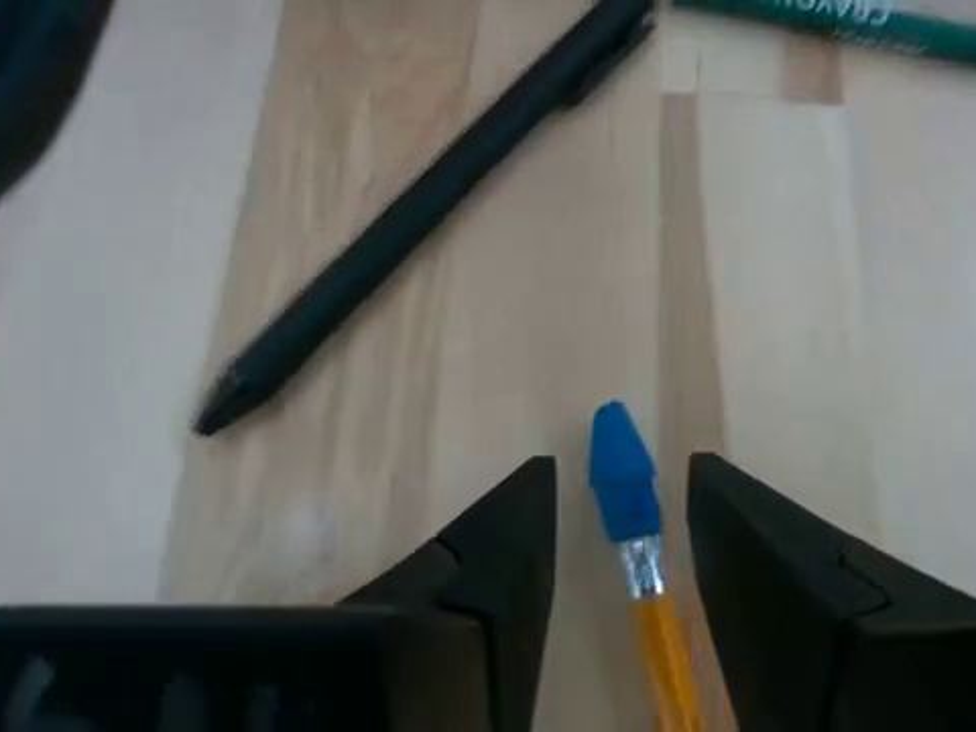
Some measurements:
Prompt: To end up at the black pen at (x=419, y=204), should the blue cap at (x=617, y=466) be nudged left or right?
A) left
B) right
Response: A

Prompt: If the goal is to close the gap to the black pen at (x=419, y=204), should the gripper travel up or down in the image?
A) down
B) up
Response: B

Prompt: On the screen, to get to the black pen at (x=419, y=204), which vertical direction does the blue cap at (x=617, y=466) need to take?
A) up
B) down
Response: A

